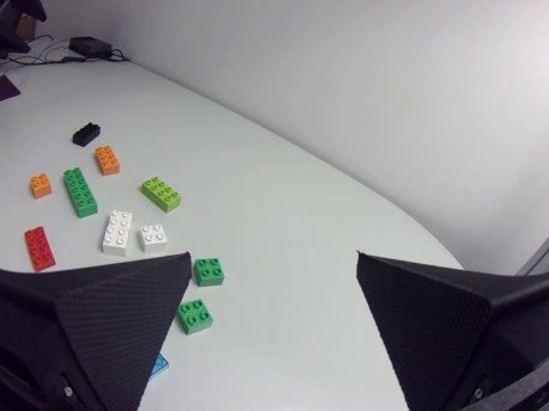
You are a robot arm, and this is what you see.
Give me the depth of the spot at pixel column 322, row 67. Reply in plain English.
About 26 in.
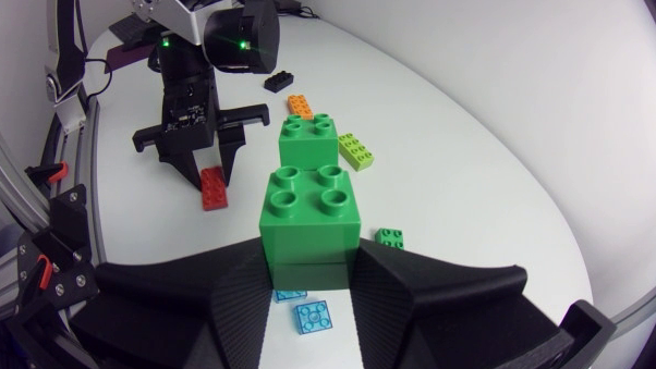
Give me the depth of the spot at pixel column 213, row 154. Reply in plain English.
About 13 in.
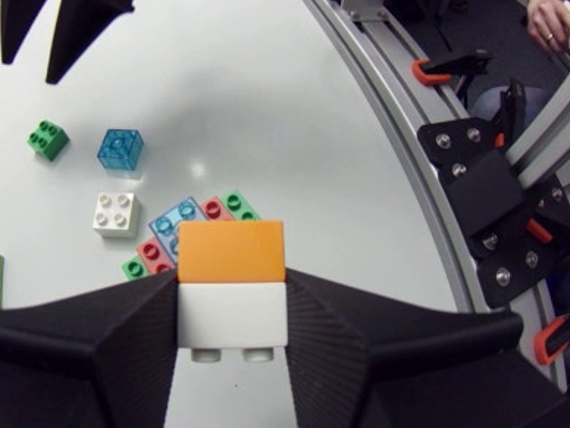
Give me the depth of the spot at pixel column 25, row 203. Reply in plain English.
About 10 in.
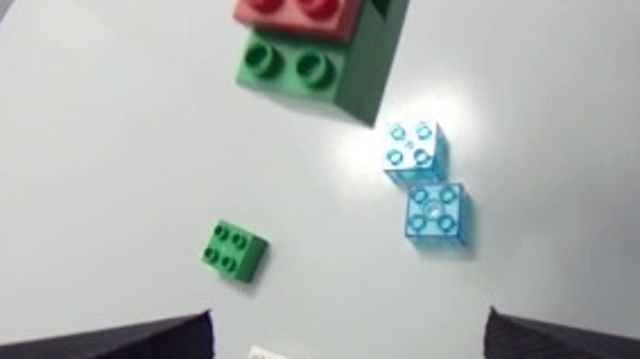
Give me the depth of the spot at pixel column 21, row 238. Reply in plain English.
About 19 in.
